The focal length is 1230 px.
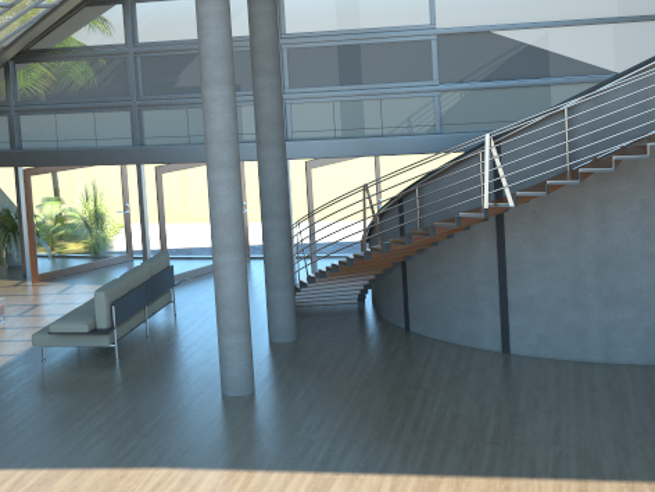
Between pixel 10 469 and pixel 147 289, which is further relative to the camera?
pixel 147 289

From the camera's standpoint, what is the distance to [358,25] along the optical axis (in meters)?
19.2

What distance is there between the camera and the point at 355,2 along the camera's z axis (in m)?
19.2

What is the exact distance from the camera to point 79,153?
66.9ft

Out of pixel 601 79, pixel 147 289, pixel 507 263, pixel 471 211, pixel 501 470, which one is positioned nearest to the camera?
pixel 501 470

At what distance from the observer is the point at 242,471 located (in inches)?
454

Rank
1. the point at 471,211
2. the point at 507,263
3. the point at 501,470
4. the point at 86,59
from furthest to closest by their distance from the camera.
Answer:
the point at 86,59
the point at 507,263
the point at 471,211
the point at 501,470

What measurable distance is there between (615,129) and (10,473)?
7457 millimetres

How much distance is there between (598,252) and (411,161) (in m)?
22.0

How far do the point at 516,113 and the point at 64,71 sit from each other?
7565 mm

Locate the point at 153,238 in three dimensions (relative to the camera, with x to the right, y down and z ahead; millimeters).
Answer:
(-3499, -149, 24643)

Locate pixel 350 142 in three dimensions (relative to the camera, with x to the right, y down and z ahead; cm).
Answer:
(36, -162, 1929)

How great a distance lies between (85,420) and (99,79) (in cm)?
858

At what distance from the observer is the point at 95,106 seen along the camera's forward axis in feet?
66.9

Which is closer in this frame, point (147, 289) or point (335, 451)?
point (335, 451)

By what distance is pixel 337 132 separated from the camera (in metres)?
19.6

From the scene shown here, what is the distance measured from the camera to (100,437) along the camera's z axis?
12.7 meters

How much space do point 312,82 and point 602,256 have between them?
6.77 meters

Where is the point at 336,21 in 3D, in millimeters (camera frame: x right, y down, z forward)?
(148, -3531, 19256)

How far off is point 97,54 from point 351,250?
534 cm

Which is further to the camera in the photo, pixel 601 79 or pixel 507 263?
pixel 601 79

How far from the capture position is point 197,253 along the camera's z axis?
2074cm

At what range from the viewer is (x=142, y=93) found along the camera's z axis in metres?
20.2
